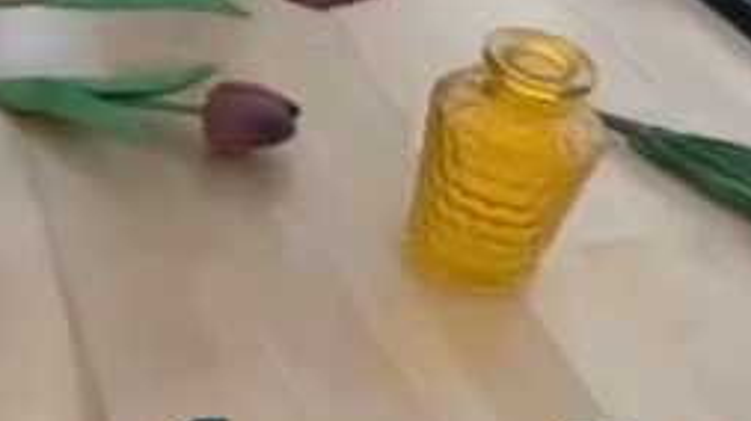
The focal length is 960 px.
Input: Could you tell me how long the yellow vase at pixel 515,131 is in the real world? Give it in mm. Leave out the unit.
Output: 108
Input: Does the yellow vase at pixel 515,131 stretch wider than 40 mm?
Output: Yes.
Input: Which of the leaf at pixel 51,96 and the yellow vase at pixel 515,131 is the camera farther from?
Output: leaf
